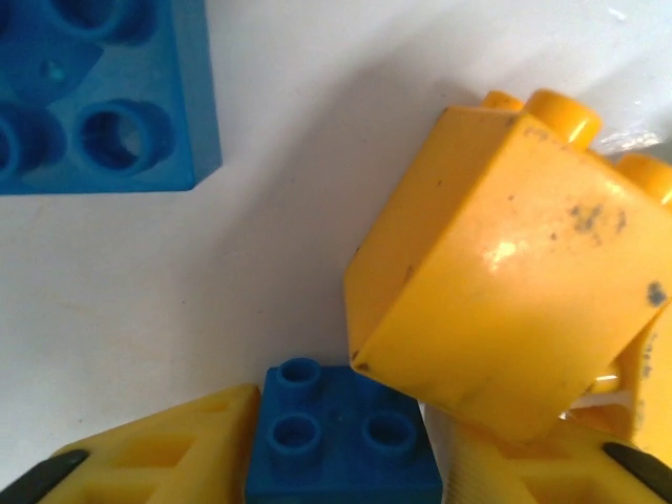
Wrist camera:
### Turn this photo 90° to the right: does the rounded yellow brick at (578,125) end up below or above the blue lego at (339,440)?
below

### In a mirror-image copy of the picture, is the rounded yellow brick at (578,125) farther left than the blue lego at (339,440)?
yes

